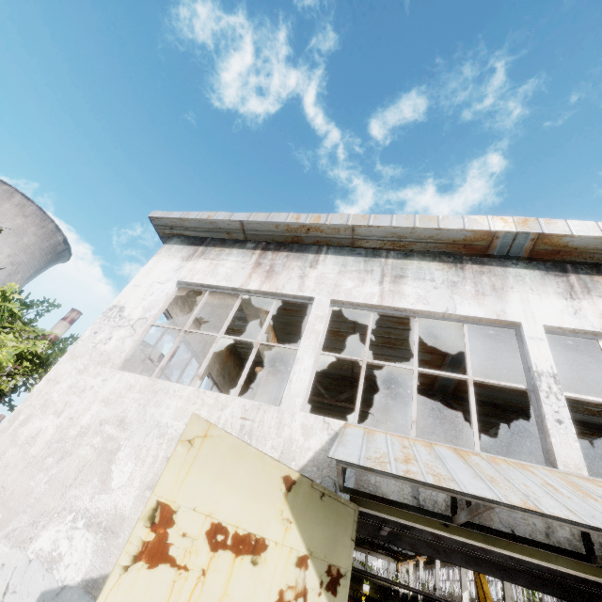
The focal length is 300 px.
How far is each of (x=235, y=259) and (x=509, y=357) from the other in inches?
359

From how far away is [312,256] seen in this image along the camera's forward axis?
25.9 feet

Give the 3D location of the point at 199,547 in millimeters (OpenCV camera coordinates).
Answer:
(-856, 2091, 2549)

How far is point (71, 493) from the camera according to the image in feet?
15.3

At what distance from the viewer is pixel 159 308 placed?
741 centimetres

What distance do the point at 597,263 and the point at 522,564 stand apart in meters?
6.29

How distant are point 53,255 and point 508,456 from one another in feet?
293

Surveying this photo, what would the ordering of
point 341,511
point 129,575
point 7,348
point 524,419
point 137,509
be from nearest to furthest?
point 129,575
point 341,511
point 137,509
point 7,348
point 524,419

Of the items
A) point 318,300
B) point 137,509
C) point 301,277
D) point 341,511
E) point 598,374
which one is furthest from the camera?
point 598,374

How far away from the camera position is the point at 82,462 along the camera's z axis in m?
4.97

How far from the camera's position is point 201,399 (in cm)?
549

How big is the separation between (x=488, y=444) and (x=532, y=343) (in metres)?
12.0

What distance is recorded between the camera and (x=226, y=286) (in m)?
7.49

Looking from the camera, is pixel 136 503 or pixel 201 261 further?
pixel 201 261

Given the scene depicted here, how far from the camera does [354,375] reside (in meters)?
13.1

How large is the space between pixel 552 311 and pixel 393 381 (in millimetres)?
7533

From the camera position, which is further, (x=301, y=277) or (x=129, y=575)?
(x=301, y=277)

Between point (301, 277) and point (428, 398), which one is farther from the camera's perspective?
point (428, 398)

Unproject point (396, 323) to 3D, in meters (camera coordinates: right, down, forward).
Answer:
(3.14, 0.73, 9.89)

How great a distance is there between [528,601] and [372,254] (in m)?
74.4

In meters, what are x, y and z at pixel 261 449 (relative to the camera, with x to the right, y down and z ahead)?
(-0.64, 2.36, 4.79)

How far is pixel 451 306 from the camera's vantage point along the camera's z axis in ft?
20.5

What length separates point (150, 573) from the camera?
2262 mm
